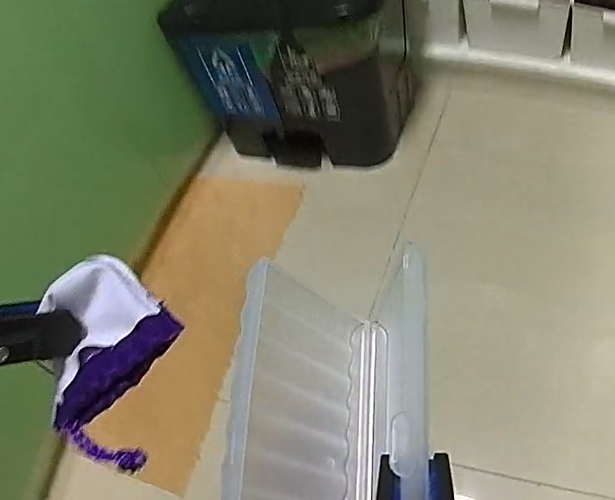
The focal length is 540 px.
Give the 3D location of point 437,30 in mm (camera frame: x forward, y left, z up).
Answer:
(1039, -250, 467)

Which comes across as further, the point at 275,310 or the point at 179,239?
the point at 179,239

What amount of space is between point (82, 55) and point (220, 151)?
0.450m

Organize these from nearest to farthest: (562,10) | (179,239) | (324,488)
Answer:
(324,488) → (562,10) → (179,239)

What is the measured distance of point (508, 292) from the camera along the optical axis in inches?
32.00

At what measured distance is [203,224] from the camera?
3.514 ft

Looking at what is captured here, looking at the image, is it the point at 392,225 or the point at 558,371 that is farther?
the point at 392,225

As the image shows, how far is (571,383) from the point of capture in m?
0.701

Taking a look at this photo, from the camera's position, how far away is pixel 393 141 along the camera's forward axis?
102.5 centimetres

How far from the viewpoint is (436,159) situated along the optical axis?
101.1cm

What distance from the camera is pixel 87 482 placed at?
826mm

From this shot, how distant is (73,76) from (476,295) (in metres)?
0.742

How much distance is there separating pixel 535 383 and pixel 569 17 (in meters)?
0.687

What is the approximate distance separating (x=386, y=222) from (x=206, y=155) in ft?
1.502

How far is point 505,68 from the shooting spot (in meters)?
1.029

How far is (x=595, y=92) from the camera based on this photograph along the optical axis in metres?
0.966

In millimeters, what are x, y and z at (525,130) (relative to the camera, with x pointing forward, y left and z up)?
(1001, -424, 251)

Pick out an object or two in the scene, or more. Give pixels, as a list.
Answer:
- clear ribbed plastic clamshell box [304,404]
